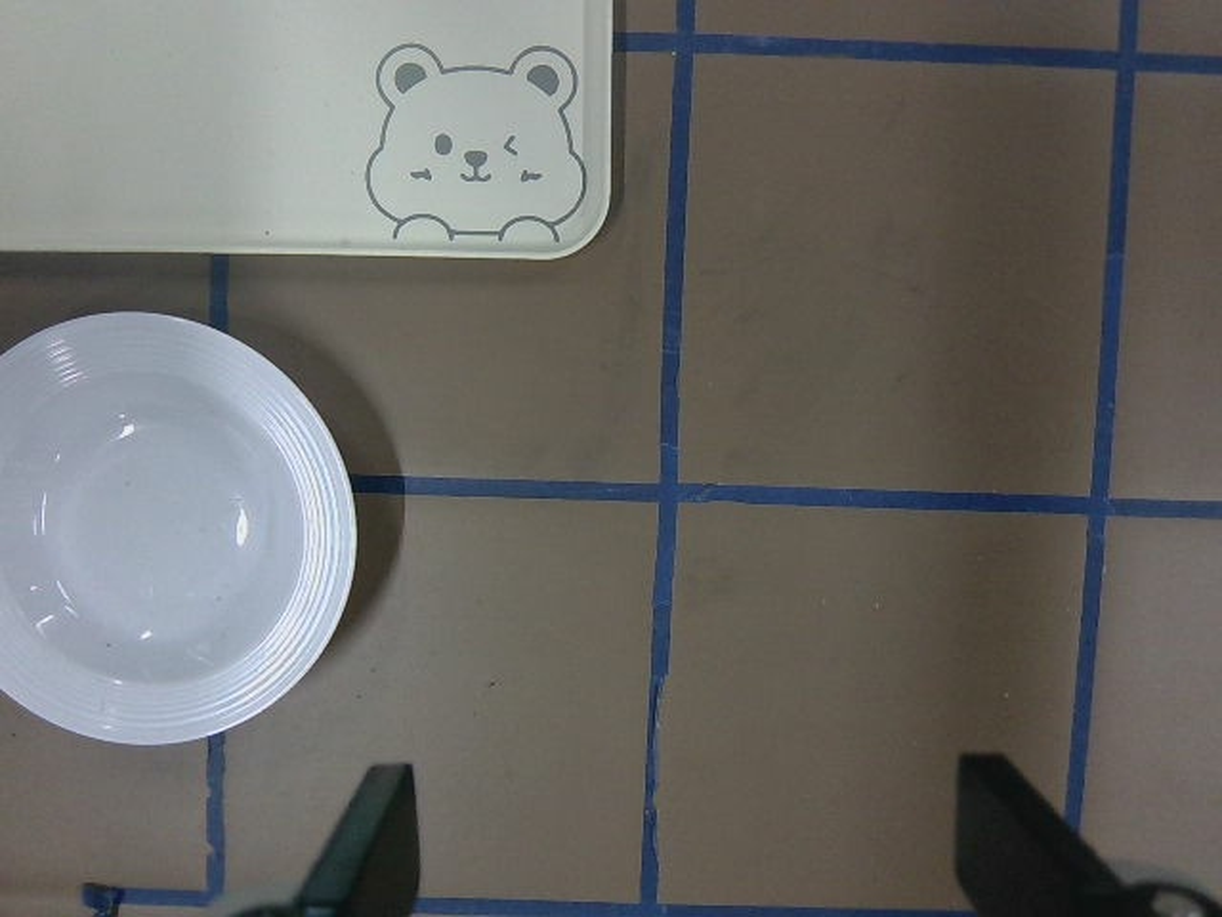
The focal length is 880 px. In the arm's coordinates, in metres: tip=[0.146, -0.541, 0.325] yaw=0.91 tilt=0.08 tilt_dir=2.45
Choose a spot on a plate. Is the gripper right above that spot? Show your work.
Plate: at (163, 528)
Going straight down, the gripper lands at: (638, 556)
Error right in the picture: about -0.257 m
Error up in the picture: about 0.021 m
Picture right, in the arm's axes = (cos(yaw), sin(yaw)) = (cos(0.91), sin(0.91)) = (0.614, 0.790)
Picture up, in the arm's axes = (-sin(yaw), cos(yaw)) = (-0.790, 0.614)
Move = error right * picture right + error up * picture up = -0.257 * (0.614, 0.790) + 0.021 * (-0.790, 0.614) = (-0.174, -0.190) m
Goal = tip + move = (0.146, -0.541) + (-0.174, -0.190) = (-0.028, -0.731) m
Distance to move = sqrt((-0.174)^2 + (-0.190)^2) = 0.258 m
Lined up (within 0.02 m)? 0.258 >= 0.02, so no
